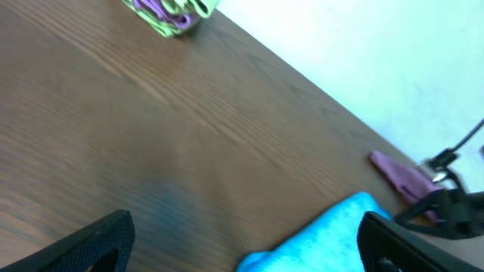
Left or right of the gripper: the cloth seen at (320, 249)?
right

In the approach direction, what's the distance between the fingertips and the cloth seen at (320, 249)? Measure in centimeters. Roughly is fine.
around 13 centimeters

